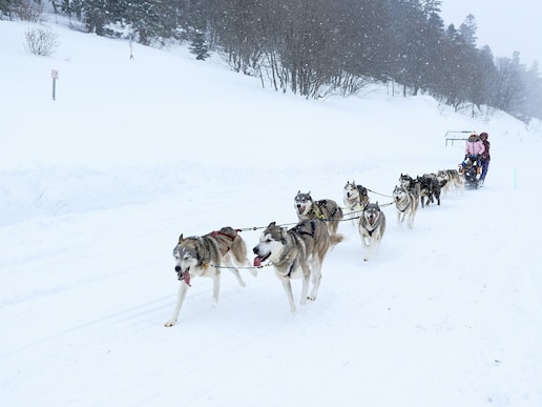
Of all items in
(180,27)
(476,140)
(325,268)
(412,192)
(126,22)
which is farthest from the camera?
(180,27)

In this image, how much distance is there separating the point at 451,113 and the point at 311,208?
40.7 meters

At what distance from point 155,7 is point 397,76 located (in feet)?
87.4

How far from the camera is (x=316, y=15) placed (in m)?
26.3

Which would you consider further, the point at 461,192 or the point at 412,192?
the point at 461,192

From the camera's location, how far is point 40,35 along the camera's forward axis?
18978 mm

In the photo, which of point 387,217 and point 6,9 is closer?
point 387,217

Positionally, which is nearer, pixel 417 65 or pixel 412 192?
pixel 412 192

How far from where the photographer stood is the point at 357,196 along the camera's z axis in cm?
878

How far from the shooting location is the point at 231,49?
1335 inches

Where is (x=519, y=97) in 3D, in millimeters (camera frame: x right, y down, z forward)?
(46336, -19776, 77610)

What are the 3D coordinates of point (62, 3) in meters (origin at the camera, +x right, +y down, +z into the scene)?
(-22.19, -21.22, 42.98)

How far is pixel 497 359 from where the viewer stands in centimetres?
360

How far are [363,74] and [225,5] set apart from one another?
47.6ft

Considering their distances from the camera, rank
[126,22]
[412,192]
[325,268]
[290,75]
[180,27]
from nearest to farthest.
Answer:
[325,268] → [412,192] → [290,75] → [126,22] → [180,27]

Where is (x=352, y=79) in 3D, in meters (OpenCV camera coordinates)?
(6.93, -10.56, 35.10)

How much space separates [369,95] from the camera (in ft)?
126

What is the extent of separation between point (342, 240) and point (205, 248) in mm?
2320

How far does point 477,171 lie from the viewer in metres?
13.8

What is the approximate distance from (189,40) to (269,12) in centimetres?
1875

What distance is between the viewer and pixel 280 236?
473 cm

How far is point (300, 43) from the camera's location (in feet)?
86.3

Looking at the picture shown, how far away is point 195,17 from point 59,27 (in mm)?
16889
